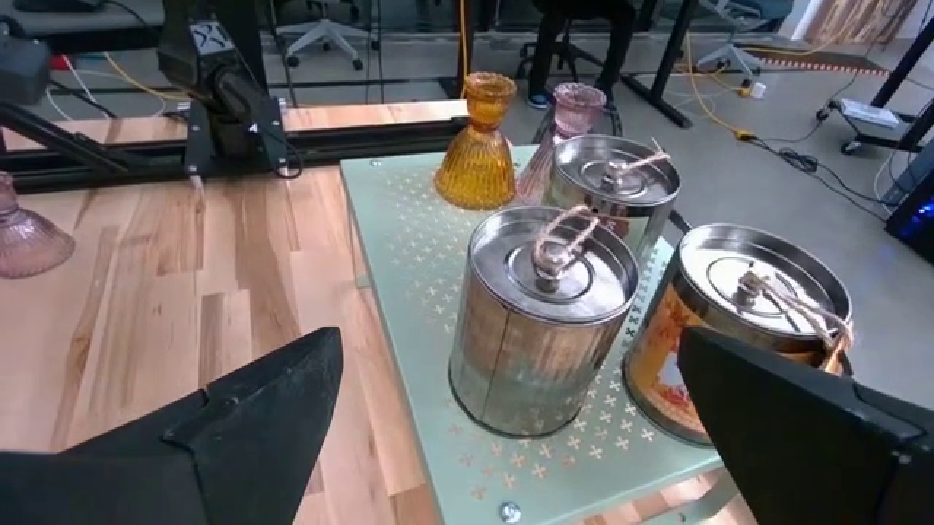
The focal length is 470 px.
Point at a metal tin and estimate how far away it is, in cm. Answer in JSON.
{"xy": [540, 320], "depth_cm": 18.6}
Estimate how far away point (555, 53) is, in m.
3.215
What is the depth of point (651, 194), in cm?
26.4
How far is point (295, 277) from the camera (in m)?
0.506
